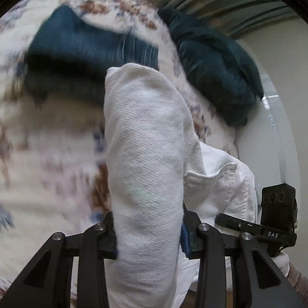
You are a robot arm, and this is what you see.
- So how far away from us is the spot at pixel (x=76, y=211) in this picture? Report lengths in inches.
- 9.4 in
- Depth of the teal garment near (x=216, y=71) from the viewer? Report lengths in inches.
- 23.8 in
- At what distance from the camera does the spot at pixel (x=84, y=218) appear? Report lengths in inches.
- 9.7 in
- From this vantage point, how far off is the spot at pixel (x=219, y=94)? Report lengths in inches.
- 26.9 in
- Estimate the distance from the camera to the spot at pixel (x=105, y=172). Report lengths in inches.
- 11.6 in
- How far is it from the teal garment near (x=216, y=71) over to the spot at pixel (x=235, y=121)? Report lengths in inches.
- 15.9 in
